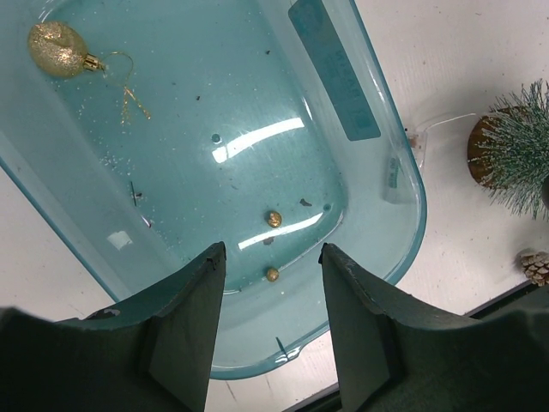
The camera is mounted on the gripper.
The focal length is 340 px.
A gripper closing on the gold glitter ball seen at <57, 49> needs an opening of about 3.6 cm.
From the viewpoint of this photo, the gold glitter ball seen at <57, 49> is 23.9 cm away.
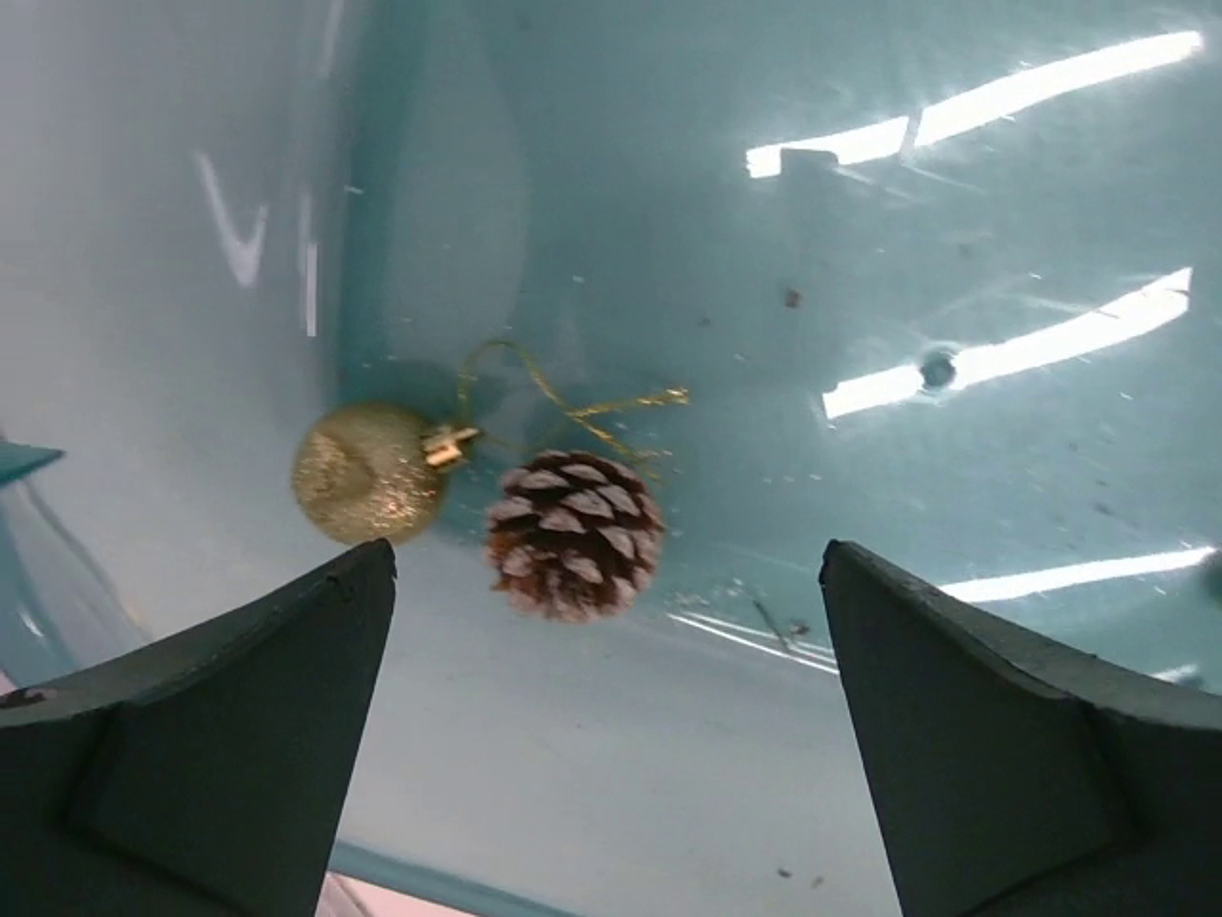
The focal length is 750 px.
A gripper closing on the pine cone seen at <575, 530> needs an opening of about 4.1 cm.
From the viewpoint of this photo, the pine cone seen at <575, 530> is 17.2 cm away.
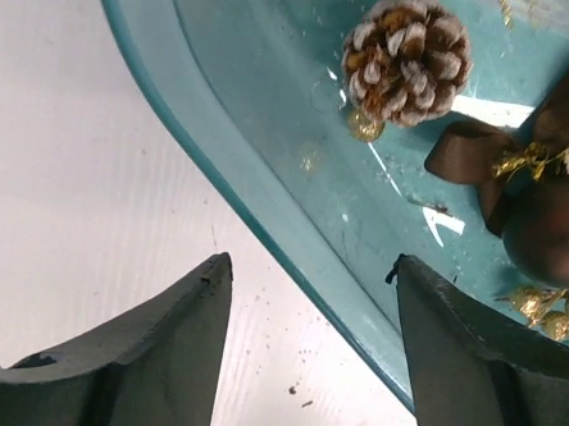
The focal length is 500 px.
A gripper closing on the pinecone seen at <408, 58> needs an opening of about 3.9 cm.
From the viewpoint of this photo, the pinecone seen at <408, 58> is 16.0 cm away.
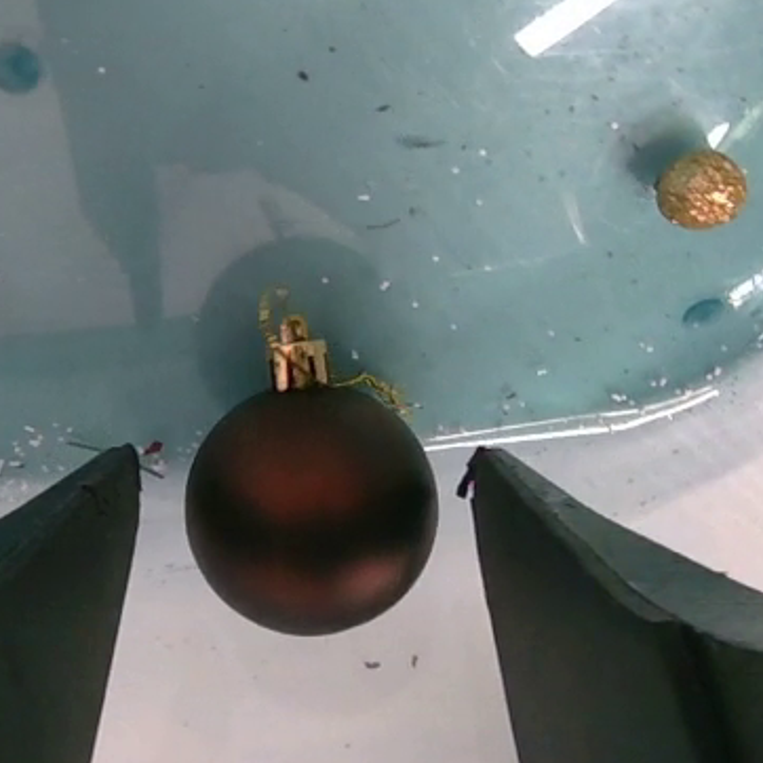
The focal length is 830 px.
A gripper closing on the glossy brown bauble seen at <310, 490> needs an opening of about 4.3 cm.
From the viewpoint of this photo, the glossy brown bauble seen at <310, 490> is 13.5 cm away.
